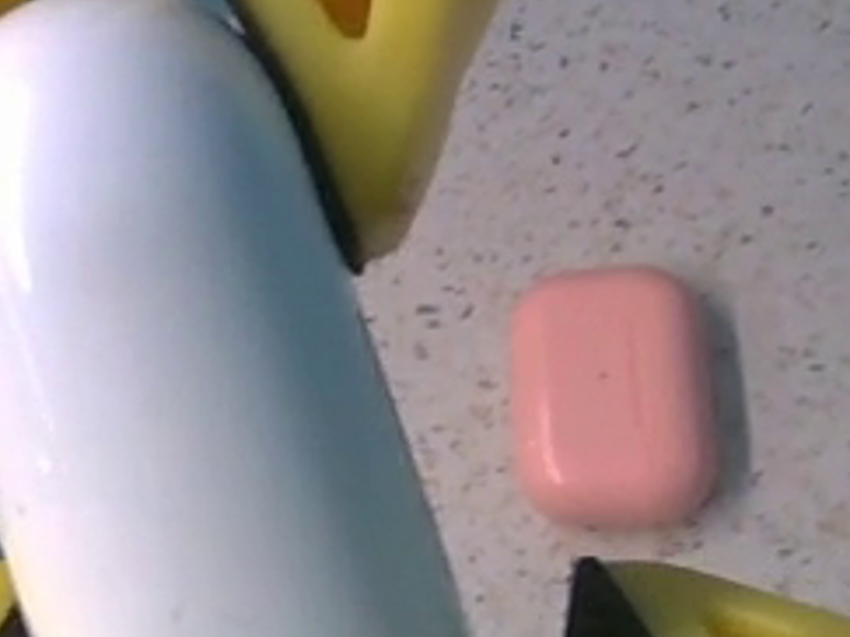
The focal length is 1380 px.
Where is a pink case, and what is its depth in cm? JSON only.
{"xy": [610, 344], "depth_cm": 30.8}
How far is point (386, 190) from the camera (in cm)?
7.9
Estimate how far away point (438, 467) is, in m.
0.326
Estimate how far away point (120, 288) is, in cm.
6.7
